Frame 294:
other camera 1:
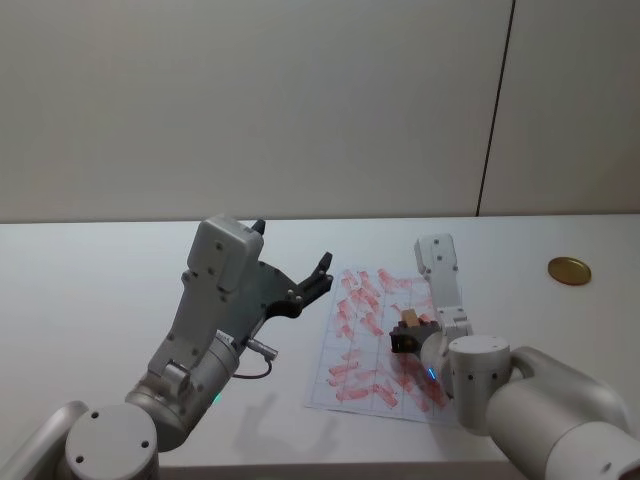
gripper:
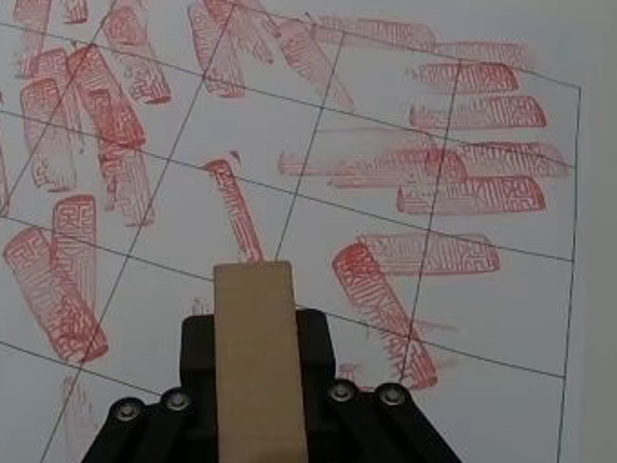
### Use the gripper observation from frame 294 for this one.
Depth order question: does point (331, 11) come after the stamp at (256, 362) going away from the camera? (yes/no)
yes

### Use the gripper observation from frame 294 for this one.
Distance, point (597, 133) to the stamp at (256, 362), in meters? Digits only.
0.136

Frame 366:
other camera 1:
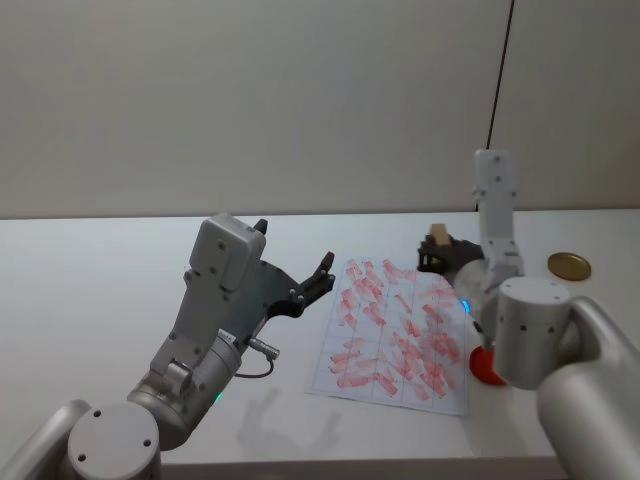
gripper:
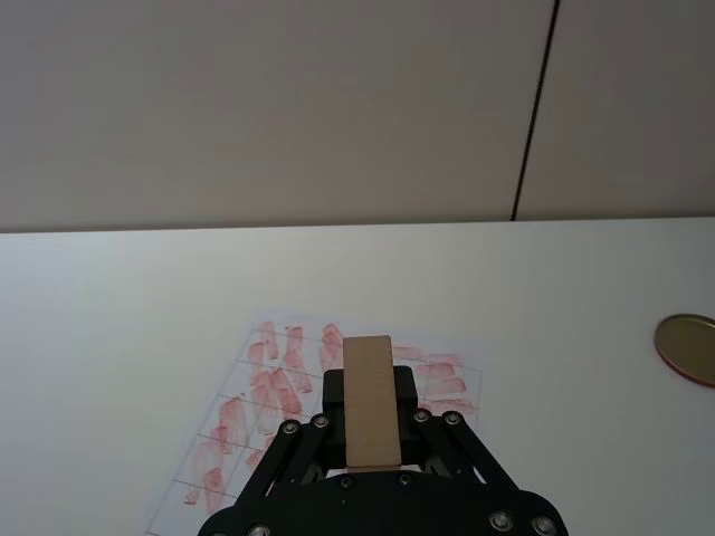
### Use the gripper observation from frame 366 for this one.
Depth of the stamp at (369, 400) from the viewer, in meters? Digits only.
0.152

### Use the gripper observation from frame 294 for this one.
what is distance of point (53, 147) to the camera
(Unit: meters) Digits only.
0.203

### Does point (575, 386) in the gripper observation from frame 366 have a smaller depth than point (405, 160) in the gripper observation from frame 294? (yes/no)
no

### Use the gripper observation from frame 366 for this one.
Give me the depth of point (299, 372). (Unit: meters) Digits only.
0.347

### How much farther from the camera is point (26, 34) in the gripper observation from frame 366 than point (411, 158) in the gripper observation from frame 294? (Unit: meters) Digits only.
0.137

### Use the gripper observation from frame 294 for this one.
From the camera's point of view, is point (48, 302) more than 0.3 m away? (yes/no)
no

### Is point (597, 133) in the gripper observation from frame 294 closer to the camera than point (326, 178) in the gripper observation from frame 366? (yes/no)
yes

